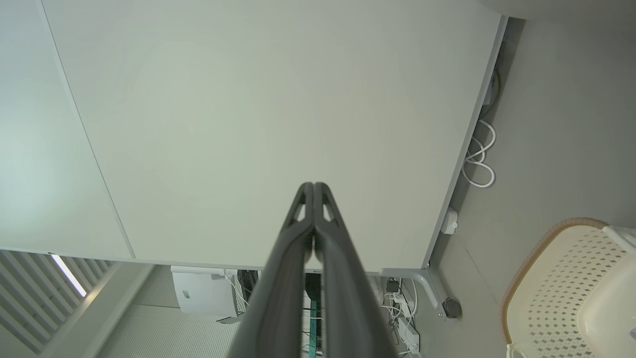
So how far away from us is the spot at <552, 260> in this picture? (in cm) Roughly is fine.
Seen from the camera, the spot at <552, 260> lies at a depth of 38 cm.
Taking 200 cm as the threshold, is the spot at <346, 129> beyond it from the camera?
no
Say the depth of the spot at <354, 176>. (in cm) Roughly is fine.
The image puts the spot at <354, 176> at a depth of 78 cm.
